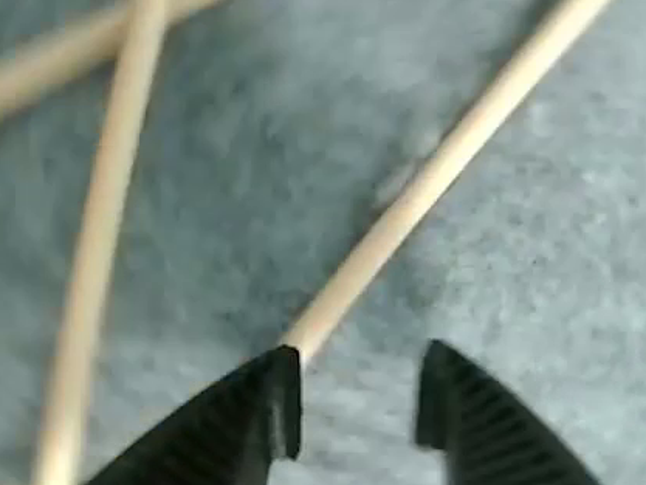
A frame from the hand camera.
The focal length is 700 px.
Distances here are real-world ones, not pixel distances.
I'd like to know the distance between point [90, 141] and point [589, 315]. approx. 3.7 inches
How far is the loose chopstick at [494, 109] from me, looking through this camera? approx. 4.9 inches
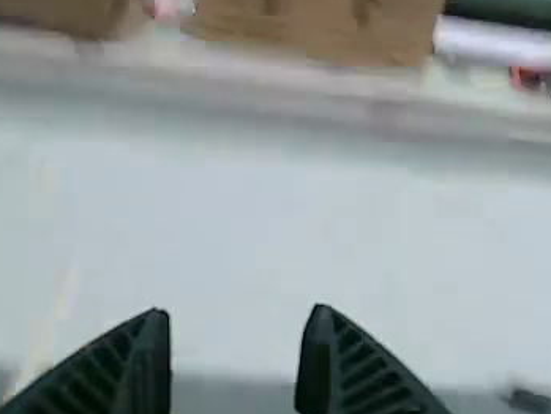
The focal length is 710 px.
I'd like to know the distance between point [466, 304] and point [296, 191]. approx. 7.0 inches
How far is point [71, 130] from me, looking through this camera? approx. 19.0 inches
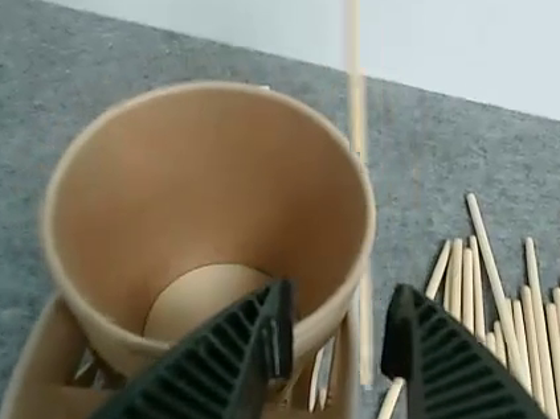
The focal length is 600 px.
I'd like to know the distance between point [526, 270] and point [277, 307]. approx. 10.5 inches
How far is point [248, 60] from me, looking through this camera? approx. 18.1 inches
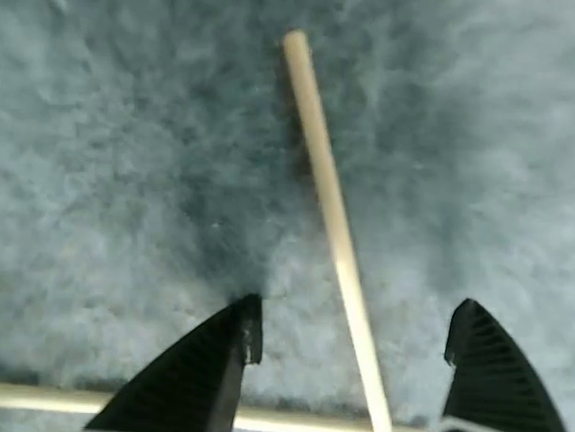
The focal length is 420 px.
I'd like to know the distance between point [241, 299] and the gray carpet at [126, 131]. approx. 2.2 inches
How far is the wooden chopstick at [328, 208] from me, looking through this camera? approx. 4.5 inches
